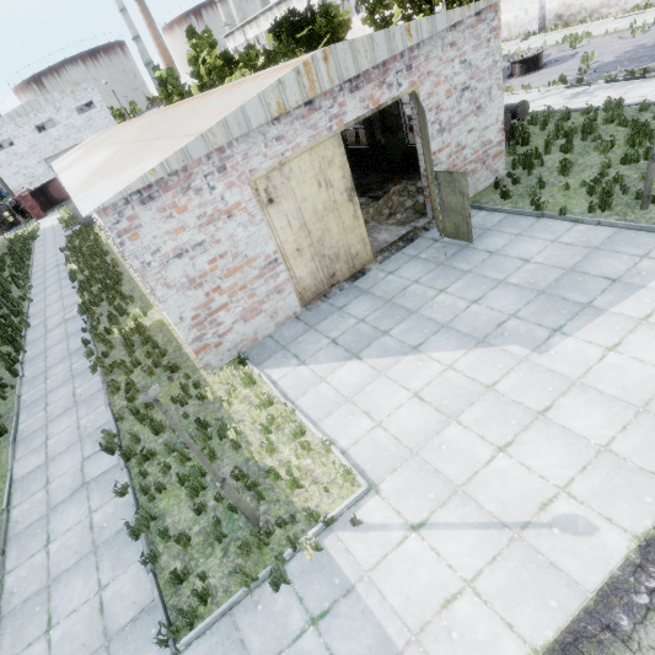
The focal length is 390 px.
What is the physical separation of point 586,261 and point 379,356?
5395 millimetres

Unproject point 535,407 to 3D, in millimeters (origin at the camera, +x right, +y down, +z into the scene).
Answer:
(3647, 1438, 7152)

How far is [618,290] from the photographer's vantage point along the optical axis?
879cm

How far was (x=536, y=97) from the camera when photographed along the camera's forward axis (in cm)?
2063

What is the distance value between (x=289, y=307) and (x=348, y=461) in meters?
5.70

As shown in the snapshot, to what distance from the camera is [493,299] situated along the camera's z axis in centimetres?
981

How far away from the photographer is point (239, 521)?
7.00m

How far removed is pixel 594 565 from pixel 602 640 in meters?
0.84

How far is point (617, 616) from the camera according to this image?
4.64m

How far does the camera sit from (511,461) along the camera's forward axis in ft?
21.3

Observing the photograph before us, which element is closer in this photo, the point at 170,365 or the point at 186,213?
the point at 186,213

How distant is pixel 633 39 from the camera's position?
22.7 metres

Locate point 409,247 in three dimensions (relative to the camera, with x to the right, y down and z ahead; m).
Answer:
(2.59, -2.52, 13.06)

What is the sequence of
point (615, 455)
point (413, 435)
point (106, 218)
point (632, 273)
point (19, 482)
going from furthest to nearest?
point (19, 482) → point (632, 273) → point (106, 218) → point (413, 435) → point (615, 455)

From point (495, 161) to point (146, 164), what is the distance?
11544 mm

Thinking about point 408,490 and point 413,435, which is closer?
point 408,490

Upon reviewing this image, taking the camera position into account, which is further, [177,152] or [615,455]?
[177,152]

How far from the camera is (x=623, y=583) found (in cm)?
487

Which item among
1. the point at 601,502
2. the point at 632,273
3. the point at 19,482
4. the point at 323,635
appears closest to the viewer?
the point at 323,635

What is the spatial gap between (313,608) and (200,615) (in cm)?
192

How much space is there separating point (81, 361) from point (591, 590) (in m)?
15.8

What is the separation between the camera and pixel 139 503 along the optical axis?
803cm

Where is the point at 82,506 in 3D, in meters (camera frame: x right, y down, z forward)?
(-5.65, 4.14, 8.43)
